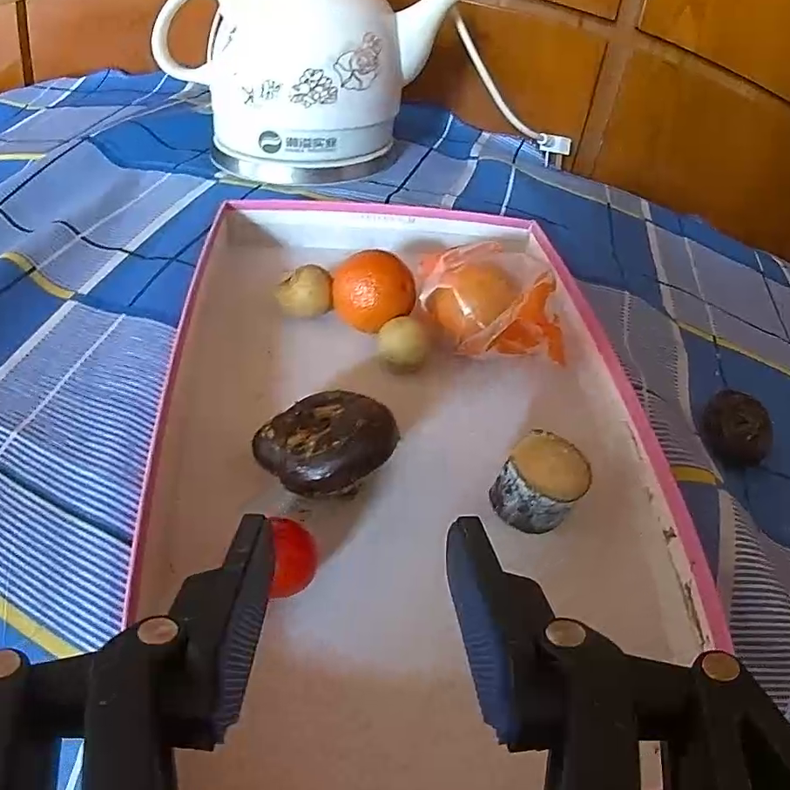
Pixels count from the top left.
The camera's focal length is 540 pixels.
> Does the dark brown fruit at column 326, row 442 lie farther from the camera than the white ceramic kettle at column 307, row 61, or closer to it?
Closer
> Measured from the camera, is the white ceramic kettle at column 307, row 61 farther or closer than the pink-rimmed tray at column 176, row 383?
Farther
> compared to the white ceramic kettle at column 307, row 61, is the small red fruit at column 295, row 557 closer to or farther from the camera?
Closer
> Moving the white ceramic kettle at column 307, row 61 toward the pink-rimmed tray at column 176, row 383: up or down, as seen in the picture?
Down
> In comparison with the white ceramic kettle at column 307, row 61, is the pink-rimmed tray at column 176, row 383 positioned left or right in the photo?
Left
> In the picture, would the pink-rimmed tray at column 176, row 383 be moved right or left to get to the dark brown fruit at column 326, row 442?
Right
> Taking the small red fruit at column 295, row 557 as the reference point, is the pink-rimmed tray at column 176, row 383 to the right or to the left in the picture?
Left
> Would the robot find the dark brown fruit at column 326, row 442 too wide for its fingers, which open to 9cm? (yes/no)
No
